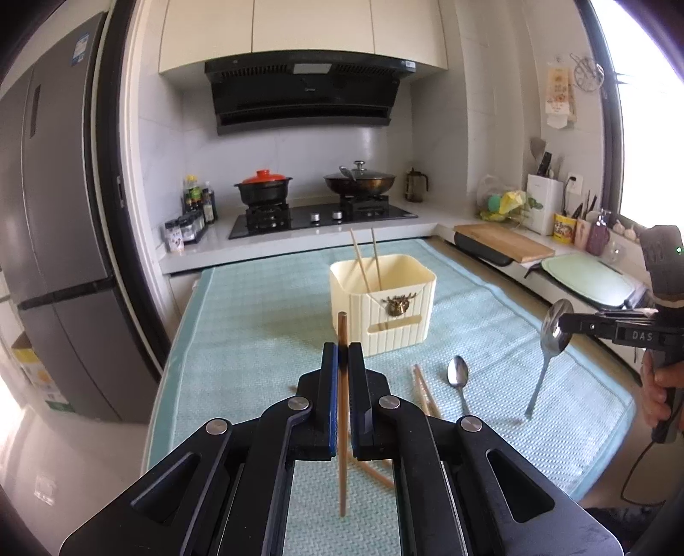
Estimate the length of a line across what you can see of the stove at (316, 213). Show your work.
Real span ≈ 70.7 cm
Opposite edges: (234, 223), (392, 205)
Span in the image = √((392 - 234)² + (223 - 205)²) = 159 px
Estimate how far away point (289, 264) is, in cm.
79.5
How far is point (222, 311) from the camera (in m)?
0.580
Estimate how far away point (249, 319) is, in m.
0.550
